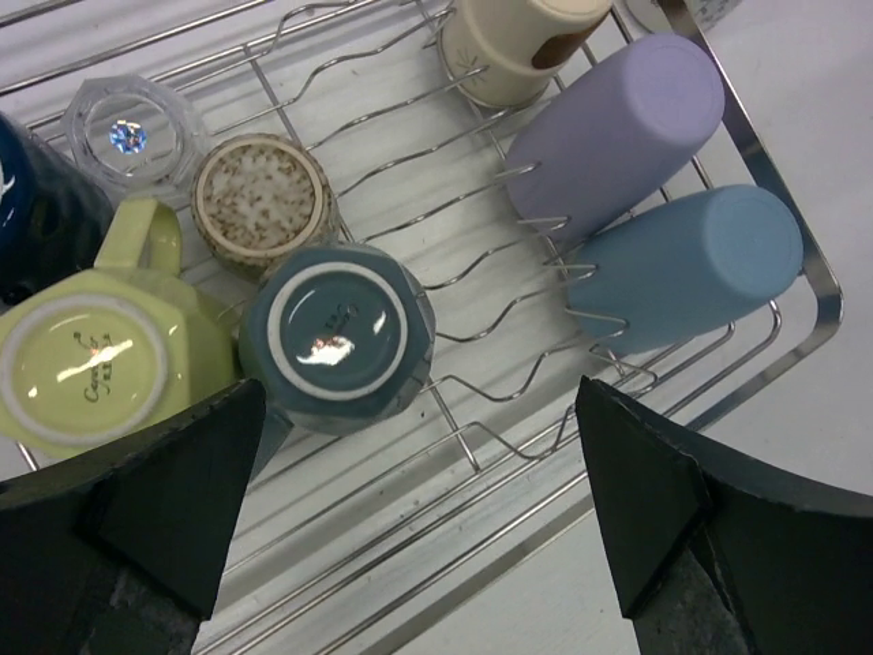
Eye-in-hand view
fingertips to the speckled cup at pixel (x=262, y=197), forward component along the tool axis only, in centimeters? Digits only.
13.5

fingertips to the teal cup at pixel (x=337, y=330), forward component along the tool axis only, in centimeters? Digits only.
4.0

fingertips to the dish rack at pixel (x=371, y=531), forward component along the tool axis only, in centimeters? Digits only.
3.9

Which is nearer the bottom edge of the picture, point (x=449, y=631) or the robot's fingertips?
point (x=449, y=631)

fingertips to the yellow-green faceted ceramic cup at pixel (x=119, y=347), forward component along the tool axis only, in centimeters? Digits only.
3.0

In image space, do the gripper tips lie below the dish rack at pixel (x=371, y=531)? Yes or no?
no

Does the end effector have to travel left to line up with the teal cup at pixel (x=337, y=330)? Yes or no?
yes

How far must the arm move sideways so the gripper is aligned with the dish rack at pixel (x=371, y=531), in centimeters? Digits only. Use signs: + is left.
+3.4

